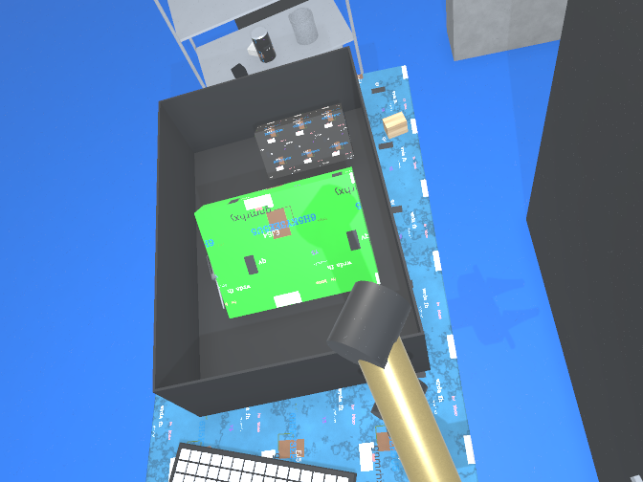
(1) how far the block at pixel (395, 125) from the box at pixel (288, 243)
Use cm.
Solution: 36.9 cm.
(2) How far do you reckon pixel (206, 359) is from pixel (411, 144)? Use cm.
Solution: 58.5 cm.
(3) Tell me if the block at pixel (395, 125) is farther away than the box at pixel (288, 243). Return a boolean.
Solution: True
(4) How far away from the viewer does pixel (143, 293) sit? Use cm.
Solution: 204.4 cm.
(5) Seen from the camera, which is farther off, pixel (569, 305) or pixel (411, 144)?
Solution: Pixel (569, 305).
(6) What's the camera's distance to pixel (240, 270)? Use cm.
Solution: 93.3 cm.
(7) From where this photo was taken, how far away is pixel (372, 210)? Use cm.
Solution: 105.3 cm.
